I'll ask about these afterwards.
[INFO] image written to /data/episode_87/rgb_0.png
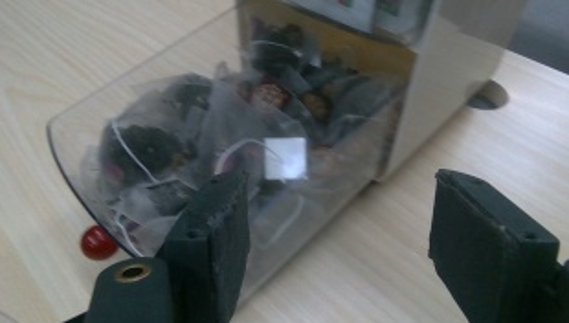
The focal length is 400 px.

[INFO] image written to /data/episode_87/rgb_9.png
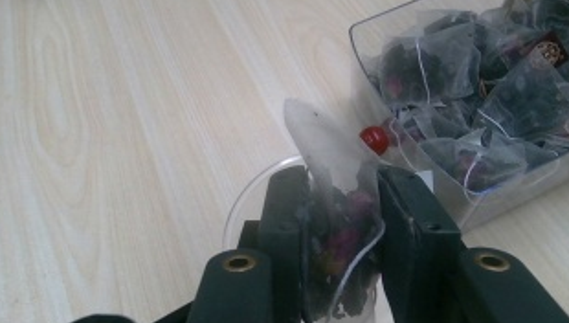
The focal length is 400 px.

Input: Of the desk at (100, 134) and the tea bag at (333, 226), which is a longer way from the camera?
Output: the desk
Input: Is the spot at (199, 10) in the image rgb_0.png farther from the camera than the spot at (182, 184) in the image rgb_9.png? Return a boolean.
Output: true
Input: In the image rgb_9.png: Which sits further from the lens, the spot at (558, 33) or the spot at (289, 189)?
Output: the spot at (558, 33)
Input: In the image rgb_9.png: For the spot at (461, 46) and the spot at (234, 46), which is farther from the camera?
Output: the spot at (234, 46)
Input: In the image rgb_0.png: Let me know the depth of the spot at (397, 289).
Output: about 8.1 inches
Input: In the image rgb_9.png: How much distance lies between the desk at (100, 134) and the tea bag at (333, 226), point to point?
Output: about 8.5 inches
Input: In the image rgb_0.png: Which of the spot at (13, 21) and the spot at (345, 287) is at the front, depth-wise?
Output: the spot at (345, 287)
